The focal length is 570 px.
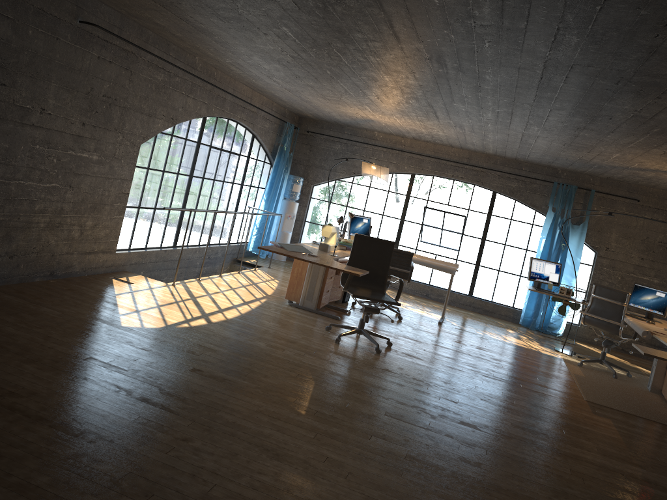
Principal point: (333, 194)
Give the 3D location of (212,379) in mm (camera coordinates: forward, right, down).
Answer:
(3736, -785, 1207)

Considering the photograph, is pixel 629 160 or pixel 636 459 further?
pixel 629 160

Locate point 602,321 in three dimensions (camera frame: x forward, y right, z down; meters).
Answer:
(6.83, 3.20, 1.52)

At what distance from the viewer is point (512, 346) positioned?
7.17 meters

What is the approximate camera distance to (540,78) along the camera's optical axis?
417 cm

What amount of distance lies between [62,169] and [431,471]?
3891mm

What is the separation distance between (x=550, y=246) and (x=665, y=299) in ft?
6.82

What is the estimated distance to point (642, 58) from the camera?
3282mm

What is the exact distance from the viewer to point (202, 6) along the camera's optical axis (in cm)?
437

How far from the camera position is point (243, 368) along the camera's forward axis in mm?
4077

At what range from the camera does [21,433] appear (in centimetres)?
257

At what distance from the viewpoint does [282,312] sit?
6052 millimetres

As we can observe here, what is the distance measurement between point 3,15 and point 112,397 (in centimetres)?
286

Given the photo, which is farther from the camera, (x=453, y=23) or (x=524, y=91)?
(x=524, y=91)

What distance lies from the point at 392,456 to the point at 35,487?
182cm

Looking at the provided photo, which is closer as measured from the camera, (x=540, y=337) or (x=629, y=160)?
(x=629, y=160)

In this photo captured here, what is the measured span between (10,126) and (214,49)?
2.21 metres

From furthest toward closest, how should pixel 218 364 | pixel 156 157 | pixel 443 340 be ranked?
1. pixel 156 157
2. pixel 443 340
3. pixel 218 364

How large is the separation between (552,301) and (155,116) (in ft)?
20.5

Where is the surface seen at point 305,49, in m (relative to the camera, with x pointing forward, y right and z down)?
(4.99, -0.25, -1.26)

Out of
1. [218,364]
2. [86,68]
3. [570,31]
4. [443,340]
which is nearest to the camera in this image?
[570,31]

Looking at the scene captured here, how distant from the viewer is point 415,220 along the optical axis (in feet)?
75.7

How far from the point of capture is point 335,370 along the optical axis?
4542 mm
